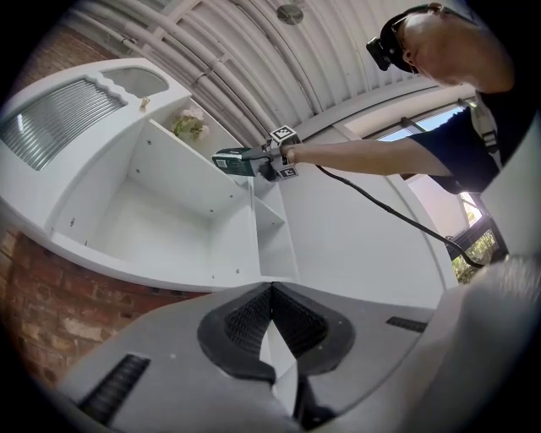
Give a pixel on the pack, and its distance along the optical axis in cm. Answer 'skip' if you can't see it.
x=229, y=160, 40.9 centimetres

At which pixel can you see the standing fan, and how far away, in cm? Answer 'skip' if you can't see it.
skip

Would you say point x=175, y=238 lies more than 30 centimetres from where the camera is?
yes

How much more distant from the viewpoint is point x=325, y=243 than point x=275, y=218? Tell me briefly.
Measured from the camera, point x=325, y=243 sits behind point x=275, y=218 by 19.2 centimetres.

